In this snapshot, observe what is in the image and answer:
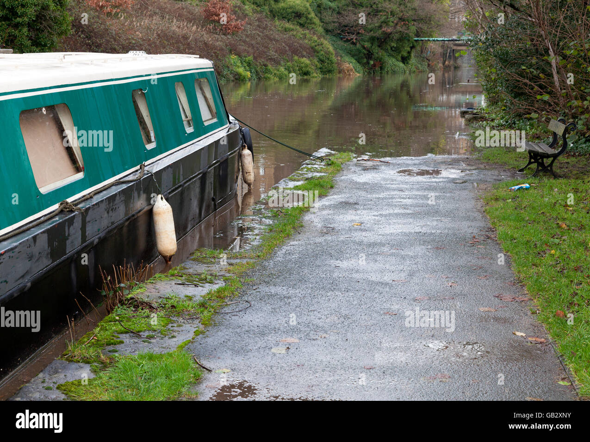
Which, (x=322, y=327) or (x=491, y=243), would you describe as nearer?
(x=322, y=327)

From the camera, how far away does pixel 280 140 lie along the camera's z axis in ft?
56.5

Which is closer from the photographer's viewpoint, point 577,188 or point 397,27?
point 577,188

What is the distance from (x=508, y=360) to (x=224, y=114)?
23.3 ft

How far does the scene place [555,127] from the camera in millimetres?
11293

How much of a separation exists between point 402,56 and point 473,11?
179 feet

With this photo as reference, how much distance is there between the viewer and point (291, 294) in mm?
5879

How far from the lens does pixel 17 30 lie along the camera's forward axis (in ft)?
57.7

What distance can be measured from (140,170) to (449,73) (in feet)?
238

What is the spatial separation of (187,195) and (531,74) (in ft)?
31.8

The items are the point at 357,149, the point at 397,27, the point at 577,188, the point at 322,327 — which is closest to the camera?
the point at 322,327

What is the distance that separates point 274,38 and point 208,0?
6.32 metres

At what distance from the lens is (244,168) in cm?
1116

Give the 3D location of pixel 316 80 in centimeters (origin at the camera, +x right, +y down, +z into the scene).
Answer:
(161, -1044, 4747)

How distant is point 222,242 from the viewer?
8131 millimetres

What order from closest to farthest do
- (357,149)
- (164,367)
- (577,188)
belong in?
(164,367) < (577,188) < (357,149)

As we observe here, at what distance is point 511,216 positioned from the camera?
8.36 m

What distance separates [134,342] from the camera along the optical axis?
15.5 feet

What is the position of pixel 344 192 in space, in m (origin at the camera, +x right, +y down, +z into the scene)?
(0.80, -0.47, 10.49)

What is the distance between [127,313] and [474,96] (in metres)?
31.8

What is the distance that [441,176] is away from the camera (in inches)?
474

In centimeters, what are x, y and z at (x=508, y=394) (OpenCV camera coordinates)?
(134, 109, 403)

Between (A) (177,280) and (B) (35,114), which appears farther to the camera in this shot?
(A) (177,280)
